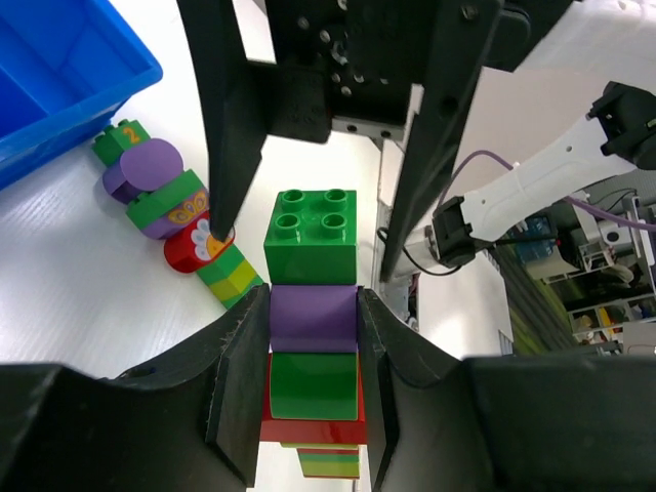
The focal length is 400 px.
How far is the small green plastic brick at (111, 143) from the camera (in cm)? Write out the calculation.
Actual span ≈ 4.4 cm
Edges: (96, 155), (141, 124)
Span in the image = sqrt((141 - 96)^2 + (155 - 124)^2) = 55 px
Distance from the camera = focal length * actual span / span in the image = 400 * 4.4 / 55 = 32.0 cm
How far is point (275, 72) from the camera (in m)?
0.204
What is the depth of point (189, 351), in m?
0.087
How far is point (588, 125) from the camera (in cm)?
42.2
